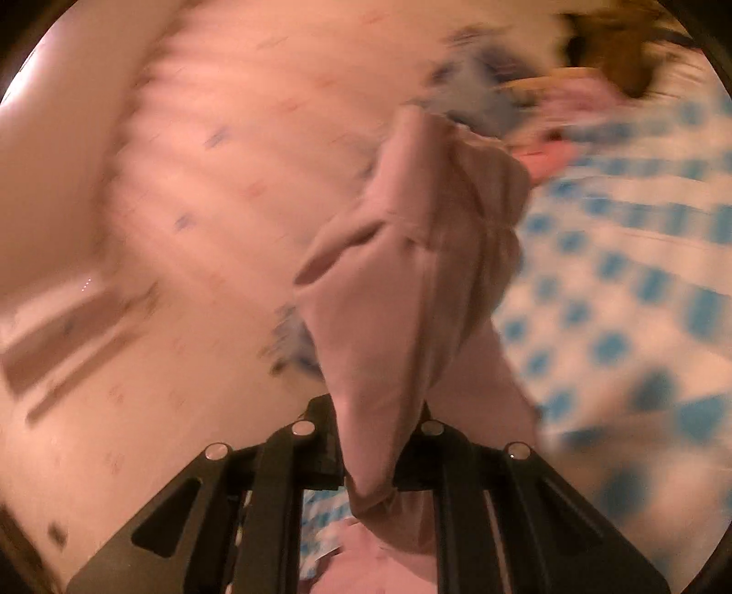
In camera coordinates, the point at (x=230, y=336) has a depth of 57.9 inches.
As the crow flies, the curtain at pixel (x=219, y=192) to the jacket sleeve at pixel (x=411, y=274) is 49.9 inches.
Measured from the camera, the jacket sleeve at pixel (x=411, y=274) is 2.7 inches away.
Taking depth into account, the point at (x=396, y=342) and the point at (x=336, y=169) are 39.5 inches apart.
The curtain at pixel (x=219, y=192) appears at a camera distance of 40.8 inches.
The distance from the point at (x=244, y=91) to the point at (x=184, y=278) is 37.3 inches.
The point at (x=336, y=169) appears at a camera distance of 36.6 inches.
